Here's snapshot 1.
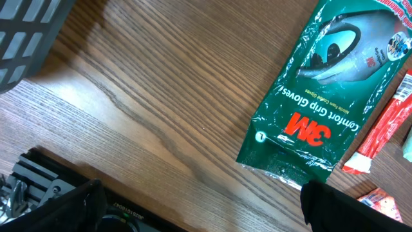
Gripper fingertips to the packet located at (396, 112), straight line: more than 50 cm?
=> No
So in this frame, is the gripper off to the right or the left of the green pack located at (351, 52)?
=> Left
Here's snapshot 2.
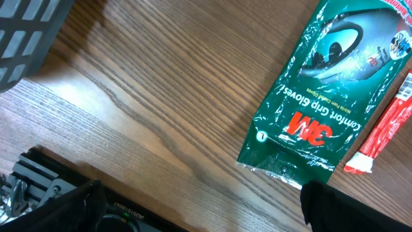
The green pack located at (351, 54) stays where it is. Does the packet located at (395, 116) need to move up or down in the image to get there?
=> Up
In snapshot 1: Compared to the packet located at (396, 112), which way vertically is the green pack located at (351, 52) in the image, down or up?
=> Up
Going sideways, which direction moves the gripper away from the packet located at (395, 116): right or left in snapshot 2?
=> Left
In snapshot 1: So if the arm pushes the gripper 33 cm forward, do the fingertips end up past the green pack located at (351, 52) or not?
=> Yes
